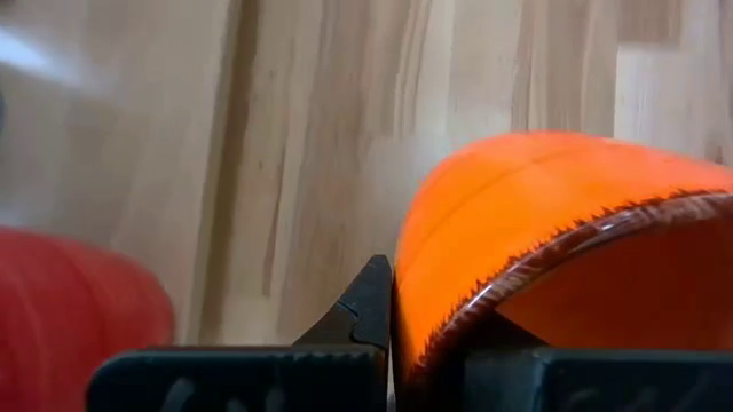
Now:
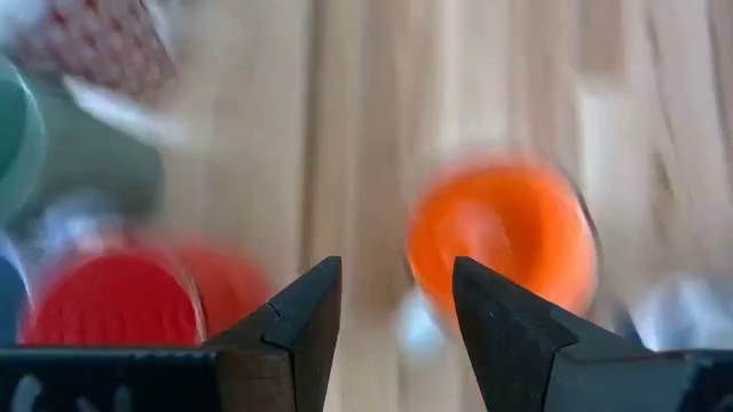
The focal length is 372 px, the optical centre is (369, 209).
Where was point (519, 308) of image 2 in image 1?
on the gripper
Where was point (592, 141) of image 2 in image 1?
[626, 117]
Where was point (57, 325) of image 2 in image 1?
out of view
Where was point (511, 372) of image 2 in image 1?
on the gripper
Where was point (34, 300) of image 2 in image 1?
out of view
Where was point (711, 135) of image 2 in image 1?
out of view
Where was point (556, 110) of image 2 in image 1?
[580, 71]
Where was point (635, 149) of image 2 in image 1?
[681, 132]
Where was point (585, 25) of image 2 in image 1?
out of view
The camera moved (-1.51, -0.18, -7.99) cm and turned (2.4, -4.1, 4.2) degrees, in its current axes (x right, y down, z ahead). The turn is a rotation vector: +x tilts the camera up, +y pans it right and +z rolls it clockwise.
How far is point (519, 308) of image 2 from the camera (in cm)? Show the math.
In image 1: it moves with the camera, so can't triangulate
Depth ≈ 7.2 cm
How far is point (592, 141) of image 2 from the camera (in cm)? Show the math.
In image 1: (626, 117)
Lens distortion: small
Without the rotation = (626, 117) rotated by (-2.4, 4.1, -4.2) degrees = (657, 109)
Parallax in x = 657 − 592 = 65 px
Pixels from centre = 657 − 369 = 288 px
Depth = (focal length × move right − pixels from centre × move ahead) ÷ parallax = (372 × (-1.51) − 288 × (-7.99)) ÷ 65 = (-561.72 − (-2301.12)) ÷ 65 = 1739.4 ÷ 65 = 26.8 cm
